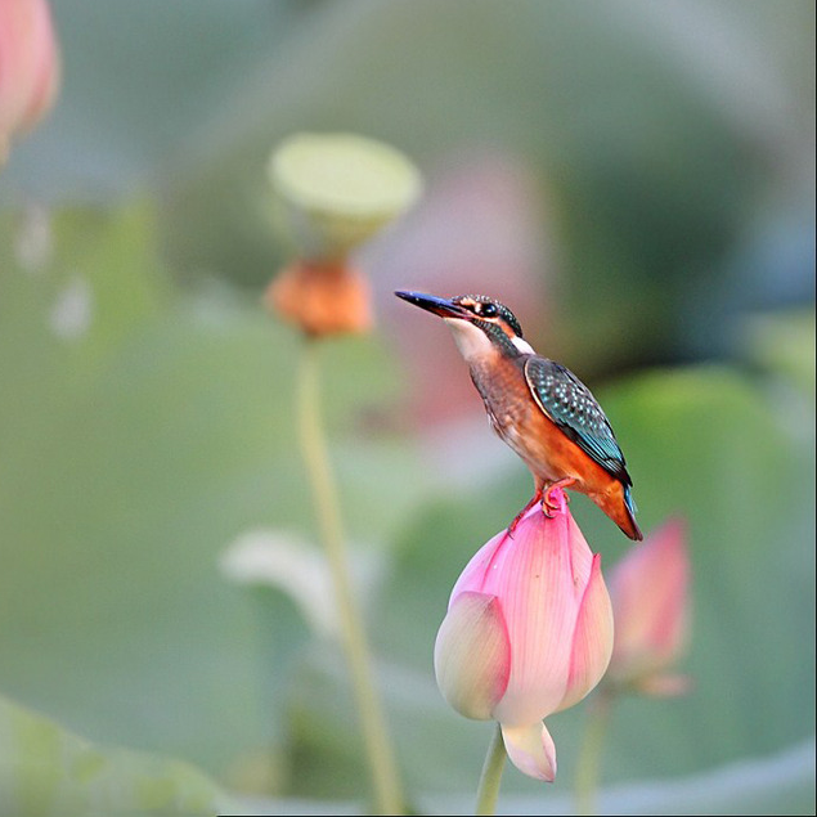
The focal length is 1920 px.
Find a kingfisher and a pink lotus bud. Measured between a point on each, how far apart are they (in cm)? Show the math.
Kingfisher: at (538, 407), depth ≈ 83.3 cm
Pink lotus bud: at (525, 632), depth ≈ 84.4 cm
Difference across the image ≈ 9.9 cm
Depth difference = 84.4 − 83.3 = 1.1 cm
Total distance = √(difference across the image² + depth difference²) = √(9.9² + 1.1²) = 10.0 cm
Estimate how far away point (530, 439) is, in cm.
83.6
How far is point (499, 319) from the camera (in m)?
0.835
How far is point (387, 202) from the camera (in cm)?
112.9
